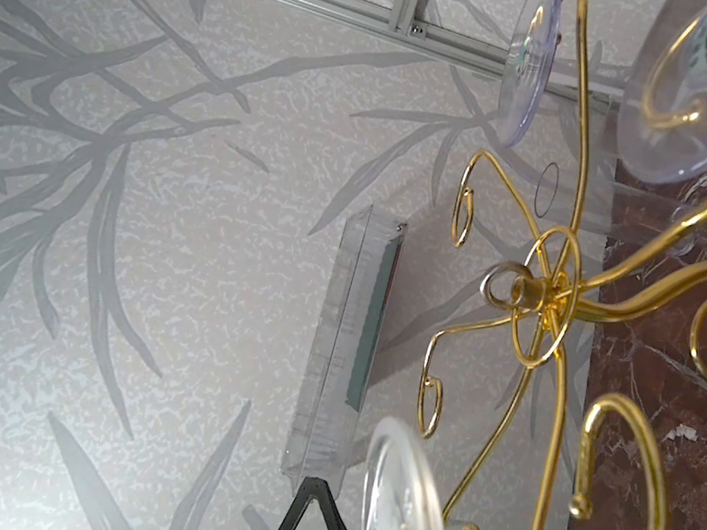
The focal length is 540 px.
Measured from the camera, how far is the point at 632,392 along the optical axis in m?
0.645

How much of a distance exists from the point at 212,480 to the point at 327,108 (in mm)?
531

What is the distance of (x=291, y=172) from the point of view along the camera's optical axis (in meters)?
0.836

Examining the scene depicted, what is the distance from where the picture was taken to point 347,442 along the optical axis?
0.786 meters

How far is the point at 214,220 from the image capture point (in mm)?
817

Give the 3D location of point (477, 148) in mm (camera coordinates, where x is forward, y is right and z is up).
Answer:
(866, 207, 179)

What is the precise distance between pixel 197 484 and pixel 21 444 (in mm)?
219

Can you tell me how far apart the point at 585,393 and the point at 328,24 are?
68.8 cm

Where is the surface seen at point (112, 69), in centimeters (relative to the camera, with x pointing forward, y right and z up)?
(83.3, -33.8, 26.3)

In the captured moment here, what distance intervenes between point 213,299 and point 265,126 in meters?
0.252

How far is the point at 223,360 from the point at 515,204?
0.498m

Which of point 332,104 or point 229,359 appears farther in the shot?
point 332,104

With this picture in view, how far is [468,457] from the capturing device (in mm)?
801

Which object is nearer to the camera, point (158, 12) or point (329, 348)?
point (329, 348)

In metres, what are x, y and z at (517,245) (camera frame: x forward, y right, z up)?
(0.850, 0.270, 0.029)

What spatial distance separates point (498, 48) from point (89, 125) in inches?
24.37

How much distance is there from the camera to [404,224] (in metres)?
0.754

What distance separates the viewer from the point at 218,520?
765 millimetres

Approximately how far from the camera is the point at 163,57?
842mm

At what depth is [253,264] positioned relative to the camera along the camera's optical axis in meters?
0.814

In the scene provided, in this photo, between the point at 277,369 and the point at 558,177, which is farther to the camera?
the point at 558,177
